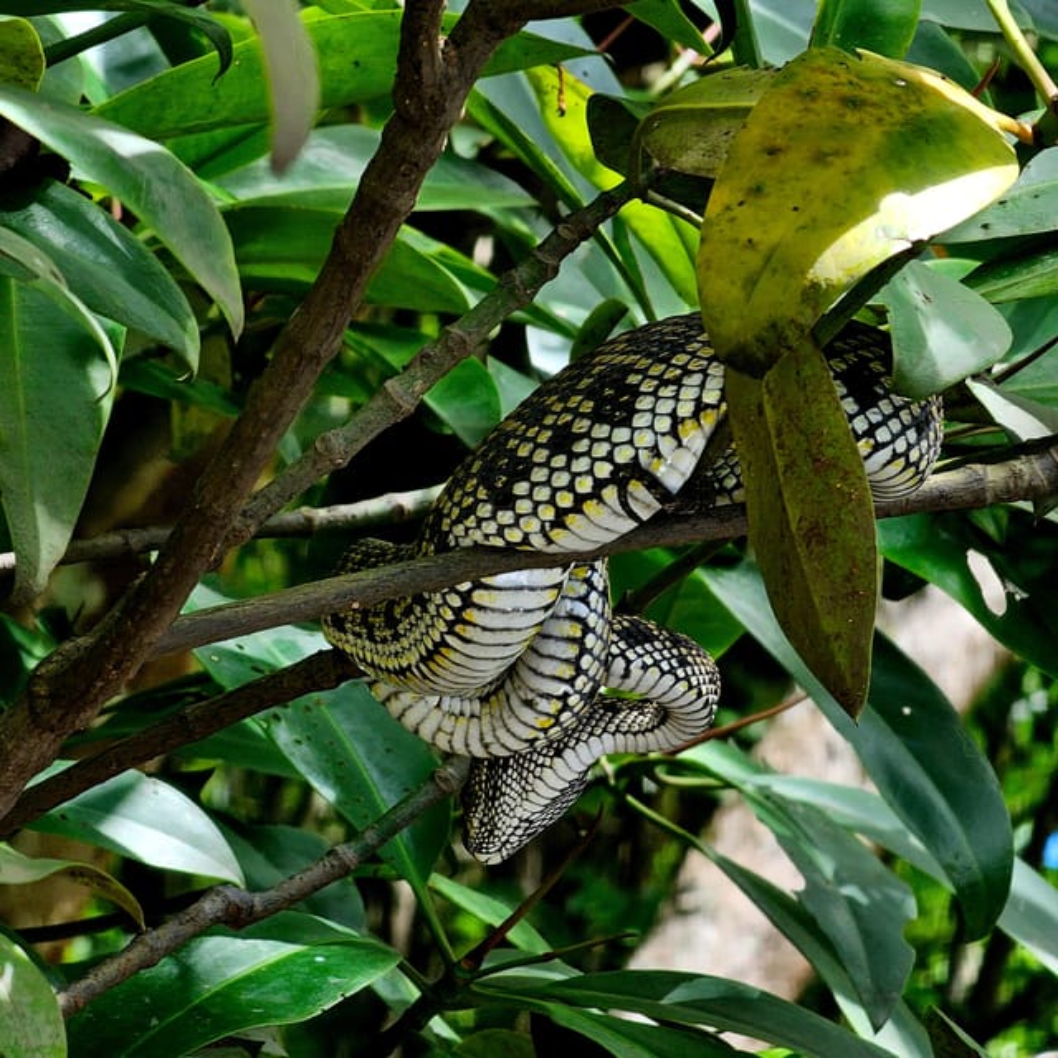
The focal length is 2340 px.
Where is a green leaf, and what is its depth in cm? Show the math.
Pixel: (338, 76)
Opposite edges: (96, 109), (582, 50)
Apparent span = sqrt((582 - 96)^2 + (109 - 50)^2) = 490 px
Physical span: about 18.8 cm
Depth = focal length * physical span / apparent span = 2340 * 18.8 / 490 = 89.8 cm
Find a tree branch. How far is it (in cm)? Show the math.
Pixel: (262, 900)
Opposite edges: (60, 1002), (467, 771)
Apparent span = sqrt((467 - 60)^2 + (1002 - 771)^2) = 468 px
Physical span: about 17.2 cm
Depth = focal length * physical span / apparent span = 2340 * 17.2 / 468 = 86.0 cm
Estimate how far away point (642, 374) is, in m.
0.870
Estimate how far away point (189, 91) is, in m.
0.901
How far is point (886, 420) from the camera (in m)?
0.850
